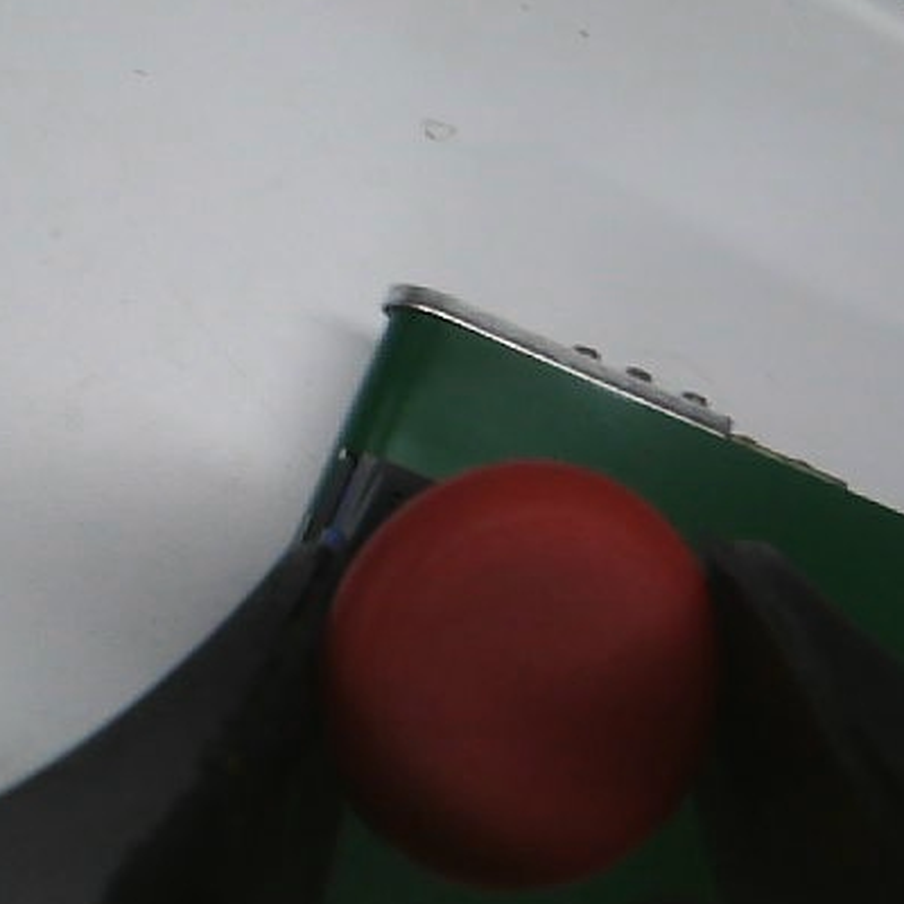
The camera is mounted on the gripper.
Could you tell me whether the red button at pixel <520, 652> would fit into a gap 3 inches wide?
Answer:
Yes.
